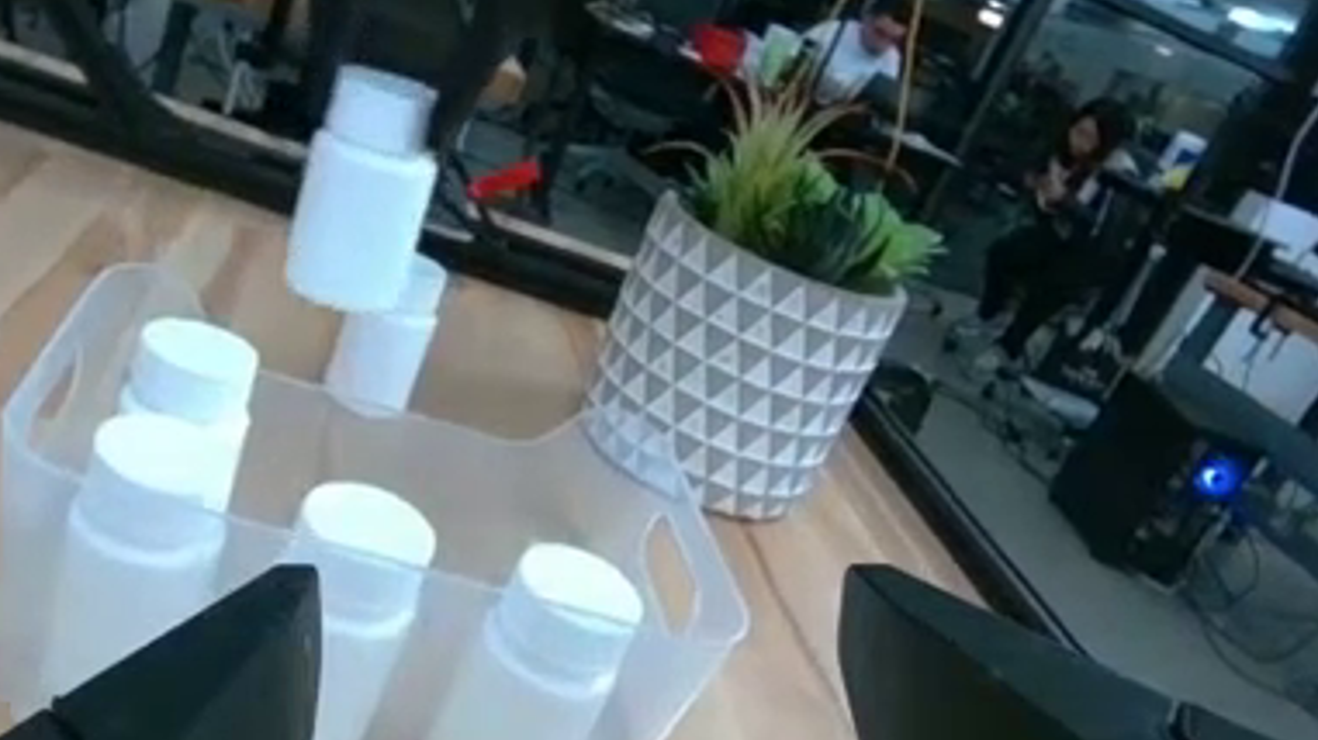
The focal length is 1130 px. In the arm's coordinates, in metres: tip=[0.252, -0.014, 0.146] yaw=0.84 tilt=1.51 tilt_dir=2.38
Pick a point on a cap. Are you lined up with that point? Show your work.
Cap: pixel (188, 382)
Spot straight below the gripper: below the picture
Error right in the picture ≈ -0.069 m
Error up in the picture ≈ 0.169 m
Picture right, in the arm's axes = (cos(yaw), sin(yaw)) = (cos(0.84), sin(0.84)) = (0.667, 0.745)
Picture up, in the arm's axes = (-sin(yaw), cos(yaw)) = (-0.745, 0.667)
Move = error right × picture right + error up × picture up = -0.069 × (0.667, 0.745) + 0.169 × (-0.745, 0.667) = (-0.172, 0.061) m
New position = tip + move = (0.252, -0.014) + (-0.172, 0.061) = (0.080, 0.047) m
Length of the move = √((-0.172)² + 0.061²) = 0.182 m
Lined up (within 0.02 m)? 0.182 ≥ 0.02, so no
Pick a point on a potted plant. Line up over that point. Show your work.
Potted plant: pixel (766, 299)
Spot straight below the gripper: below the picture
Error right in the picture ≈ 0.134 m
Error up in the picture ≈ 0.396 m
Picture right, in the arm's axes = (cos(yaw), sin(yaw)) = (cos(0.84), sin(0.84)) = (0.667, 0.745)
Picture up, in the arm's axes = (-sin(yaw), cos(yaw)) = (-0.745, 0.667)
Move = error right × picture right + error up × picture up = 0.134 × (0.667, 0.745) + 0.396 × (-0.745, 0.667) = (-0.206, 0.364) m
New position = tip + move = (0.252, -0.014) + (-0.206, 0.364) = (0.046, 0.350) m
Length of the move = √((-0.206)² + 0.364²) = 0.418 m
Lined up already (within 0.02 m)? 0.418 ≥ 0.02, so no
